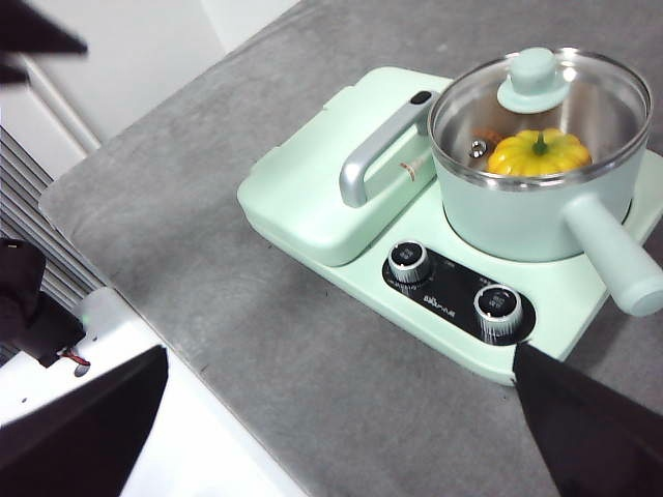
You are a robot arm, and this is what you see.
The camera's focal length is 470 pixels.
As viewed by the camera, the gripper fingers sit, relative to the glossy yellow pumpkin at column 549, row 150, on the left.
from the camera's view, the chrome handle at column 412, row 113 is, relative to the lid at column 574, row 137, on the left.
